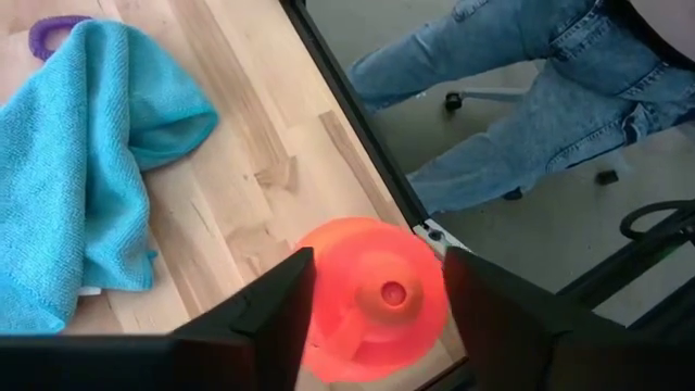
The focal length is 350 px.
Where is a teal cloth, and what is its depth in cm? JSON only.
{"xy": [110, 114], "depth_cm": 25.0}
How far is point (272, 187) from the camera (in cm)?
29.7
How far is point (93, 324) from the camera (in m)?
0.253
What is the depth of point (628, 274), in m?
0.312
